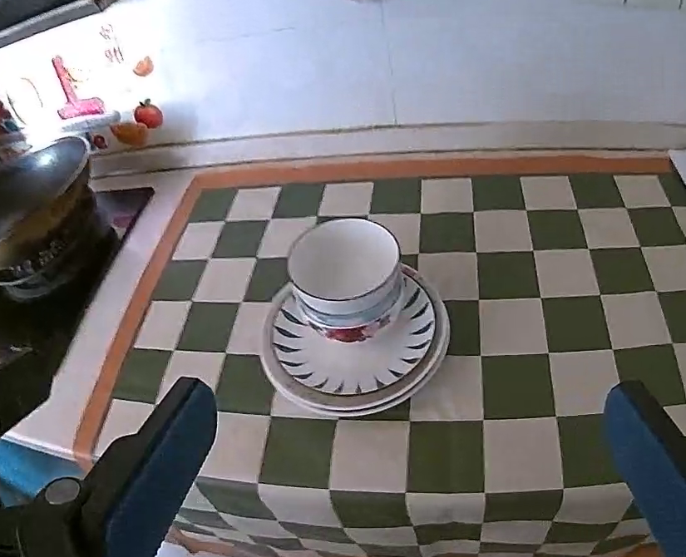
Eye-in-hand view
### Would you say the spot at (468,296) is behind the spot at (350,410), depth-wise, from the camera's view? Yes or no?
yes

### the depth at the spot at (614,321)?
It's roughly 21.0 inches from the lens.

### So how far away from us is the spot at (530,372) in this picture?
It's 20.4 inches away.

### Relative to the camera, is the spot at (481,481) farther off than the spot at (505,224)? Yes or no?
no

### Along the viewing direction, how far away is the spot at (393,347)?
Somewhere near 21.0 inches.

### For the log: distance between the spot at (505,224) and the spot at (614,321)?
Straight line: 8.1 inches.

### How far are the spot at (393,347) and the spot at (530,372) from each other?
I get 5.8 inches.

